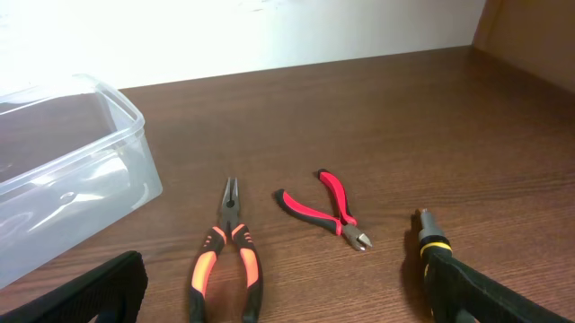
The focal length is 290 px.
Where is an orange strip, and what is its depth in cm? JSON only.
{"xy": [207, 260], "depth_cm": 25.2}
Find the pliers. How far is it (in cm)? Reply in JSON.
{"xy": [340, 224], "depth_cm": 28.2}
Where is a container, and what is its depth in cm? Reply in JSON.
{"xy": [78, 174], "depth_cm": 25.5}
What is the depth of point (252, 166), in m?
0.37
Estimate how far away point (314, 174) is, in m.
0.35
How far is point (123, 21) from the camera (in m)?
0.51
